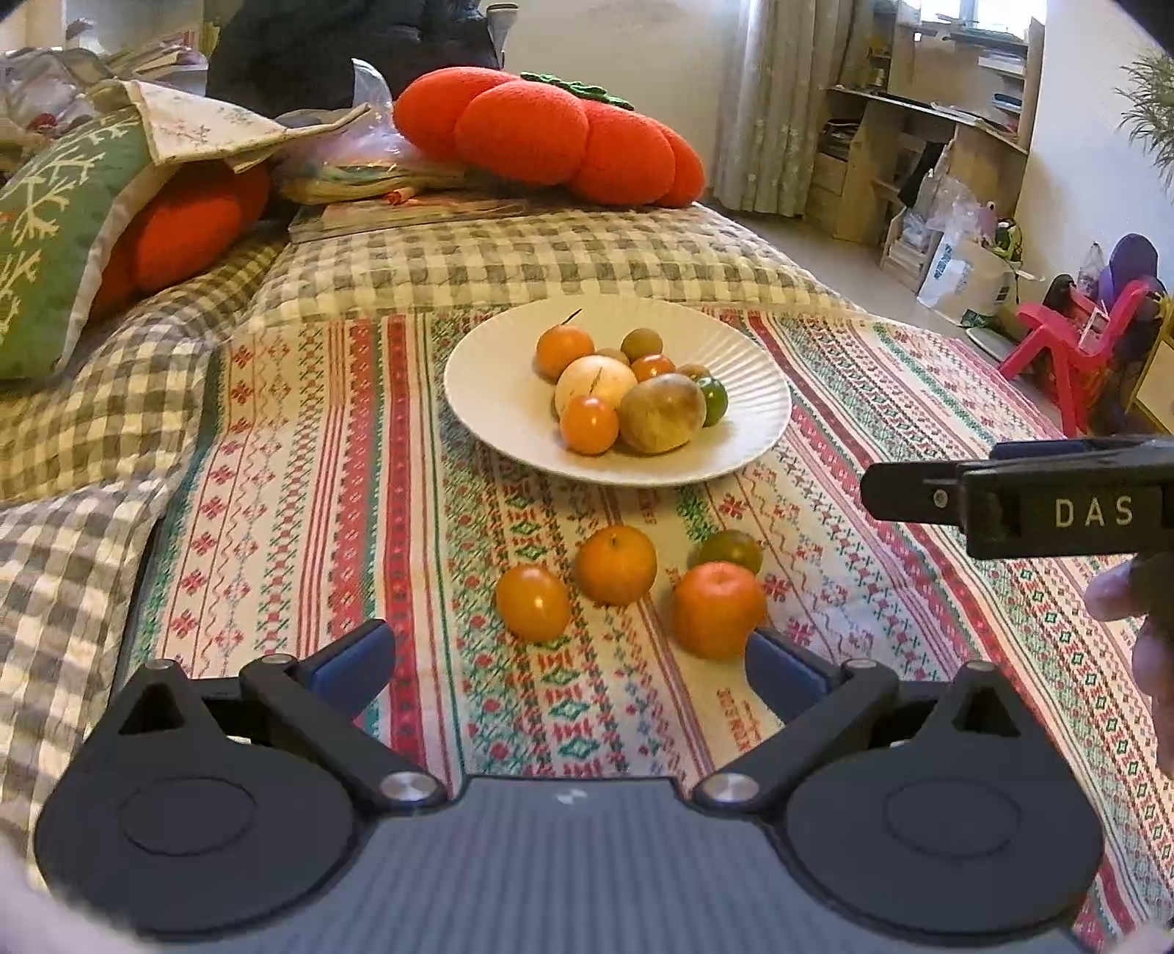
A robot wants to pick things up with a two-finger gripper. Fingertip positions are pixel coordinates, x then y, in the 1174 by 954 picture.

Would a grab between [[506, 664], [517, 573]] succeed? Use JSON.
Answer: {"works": true}

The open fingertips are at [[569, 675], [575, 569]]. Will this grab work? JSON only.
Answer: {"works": false, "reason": "slips"}

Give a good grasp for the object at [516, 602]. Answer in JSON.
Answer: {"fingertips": [[475, 591], [601, 619]]}

